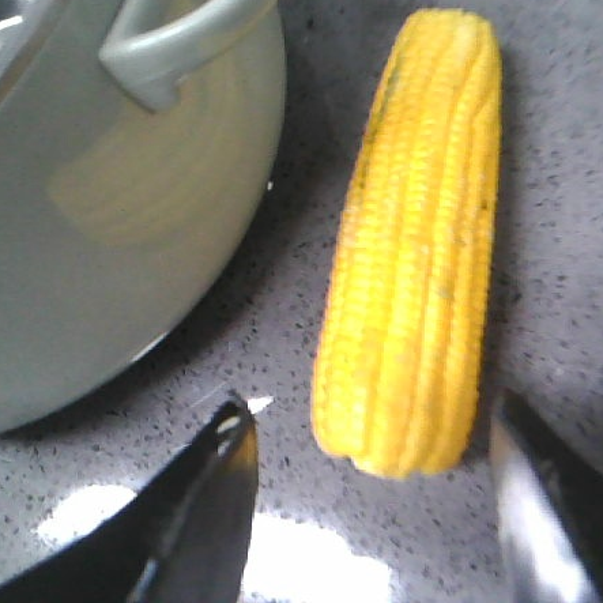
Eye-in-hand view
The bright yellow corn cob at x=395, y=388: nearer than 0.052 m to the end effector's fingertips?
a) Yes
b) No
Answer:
b
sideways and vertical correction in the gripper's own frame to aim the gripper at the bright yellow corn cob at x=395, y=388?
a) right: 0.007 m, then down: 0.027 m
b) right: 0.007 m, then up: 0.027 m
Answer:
a
